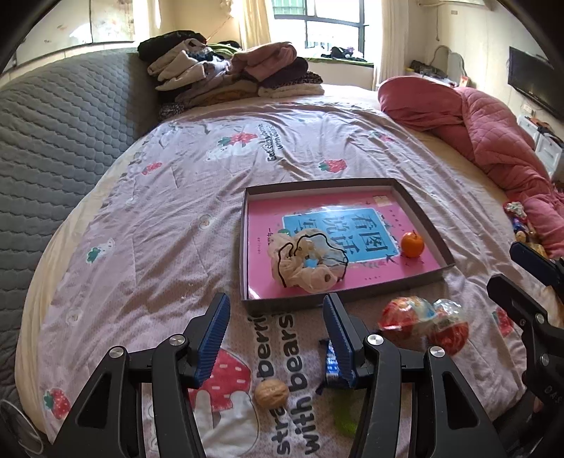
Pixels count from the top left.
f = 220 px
Q1. Between the spot at pixel (400, 96) and the spot at pixel (311, 316), what's closest to the camera?
a. the spot at pixel (311, 316)
b. the spot at pixel (400, 96)
A1. a.

Q2. How far into the scene is the spot at pixel (136, 363), counting from the camera?
a. 62 mm
b. 108 mm
c. 189 mm
A2. a.

Q3. What is the distance between the camera and the spot at pixel (103, 276)?
a. 527 mm
b. 278 mm
c. 147 mm
d. 999 mm
A3. b.

Q4. From where this photo was taken, how far away is the spot at pixel (254, 251)?
a. 318 mm
b. 207 mm
A4. a.

Q5. How far off is the spot at pixel (265, 287) from whoever took this picture?
a. 150 mm
b. 276 mm
A5. b.

Q6. Depth estimate for the spot at pixel (384, 272), please.
a. 446 mm
b. 170 mm
c. 105 mm
d. 275 mm
A6. d.

Q7. What's the distance between the spot at pixel (311, 316) and the spot at pixel (265, 287)?
a. 70 mm
b. 46 mm
A7. a.

